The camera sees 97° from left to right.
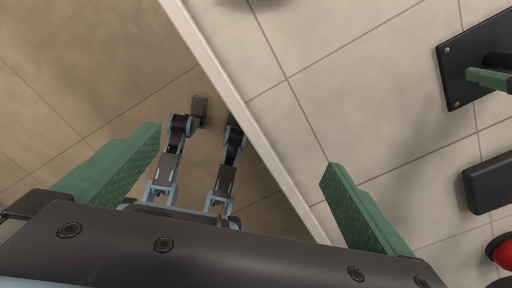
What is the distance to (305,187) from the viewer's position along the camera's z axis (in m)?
0.530

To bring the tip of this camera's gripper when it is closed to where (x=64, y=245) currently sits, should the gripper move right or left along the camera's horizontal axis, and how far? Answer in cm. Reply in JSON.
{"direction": "left", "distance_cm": 3.4}

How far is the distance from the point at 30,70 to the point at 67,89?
19.0 cm

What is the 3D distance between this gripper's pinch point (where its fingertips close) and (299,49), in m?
0.312

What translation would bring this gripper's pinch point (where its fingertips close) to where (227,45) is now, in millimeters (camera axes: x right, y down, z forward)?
(-42, -177, 239)

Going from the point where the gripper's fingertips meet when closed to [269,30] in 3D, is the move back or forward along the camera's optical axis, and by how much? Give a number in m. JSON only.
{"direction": "forward", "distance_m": 0.231}

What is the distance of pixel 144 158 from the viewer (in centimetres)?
12.0

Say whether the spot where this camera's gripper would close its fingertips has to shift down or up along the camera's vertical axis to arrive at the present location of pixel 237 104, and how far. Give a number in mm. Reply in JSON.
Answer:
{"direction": "up", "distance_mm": 81}

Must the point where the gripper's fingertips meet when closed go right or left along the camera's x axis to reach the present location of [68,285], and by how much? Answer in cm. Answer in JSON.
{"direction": "left", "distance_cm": 2.8}

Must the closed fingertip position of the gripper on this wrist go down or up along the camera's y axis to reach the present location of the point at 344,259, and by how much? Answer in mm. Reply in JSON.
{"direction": "down", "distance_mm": 25}

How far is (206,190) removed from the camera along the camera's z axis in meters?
1.630

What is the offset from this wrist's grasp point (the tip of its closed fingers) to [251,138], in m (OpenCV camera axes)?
(-0.003, -0.019, 0.302)

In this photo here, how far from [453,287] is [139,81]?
5.285ft

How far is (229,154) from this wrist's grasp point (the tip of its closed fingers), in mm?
754

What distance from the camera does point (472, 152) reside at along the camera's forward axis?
1.649ft

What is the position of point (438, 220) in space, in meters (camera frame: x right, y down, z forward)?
(0.471, 0.198, 0.590)

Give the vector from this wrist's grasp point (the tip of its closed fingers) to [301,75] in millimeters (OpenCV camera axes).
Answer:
(90, -133, 265)

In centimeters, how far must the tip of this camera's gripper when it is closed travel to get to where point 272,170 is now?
34.2

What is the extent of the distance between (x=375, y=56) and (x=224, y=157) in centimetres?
62.1

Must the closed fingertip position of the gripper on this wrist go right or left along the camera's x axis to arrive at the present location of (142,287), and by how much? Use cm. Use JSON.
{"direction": "left", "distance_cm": 1.6}
